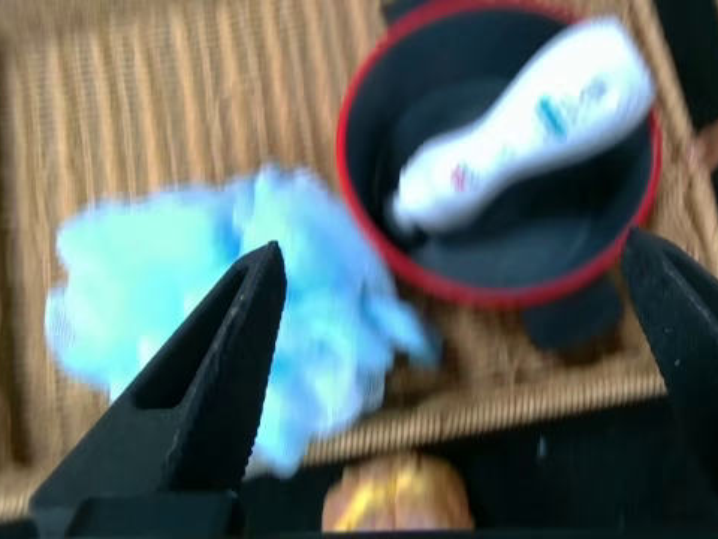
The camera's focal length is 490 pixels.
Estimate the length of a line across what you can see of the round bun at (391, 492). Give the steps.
Real size ≈ 7.2 cm
Endpoints: (327, 493), (463, 491)
Apparent size = sqrt((463 - 327)^2 + (493 - 491)^2) = 136 px
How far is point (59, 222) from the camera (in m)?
0.30
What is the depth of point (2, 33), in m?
0.31
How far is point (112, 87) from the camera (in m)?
0.31
